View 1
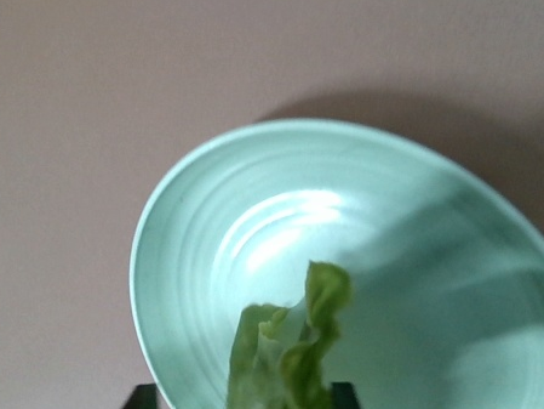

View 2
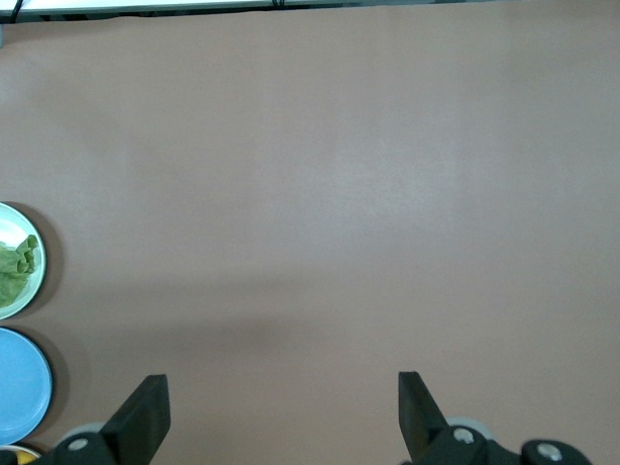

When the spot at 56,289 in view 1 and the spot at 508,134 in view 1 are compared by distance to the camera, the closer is the spot at 508,134 in view 1.
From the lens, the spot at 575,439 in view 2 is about 63.1 cm away.
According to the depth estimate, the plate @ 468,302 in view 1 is 16.6 cm from the camera.
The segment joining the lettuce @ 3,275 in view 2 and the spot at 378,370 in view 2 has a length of 61.3 cm.
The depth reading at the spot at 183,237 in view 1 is 21.0 cm.
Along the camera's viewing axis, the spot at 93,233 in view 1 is 27.0 cm out.
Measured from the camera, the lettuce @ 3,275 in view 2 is 60.7 cm away.
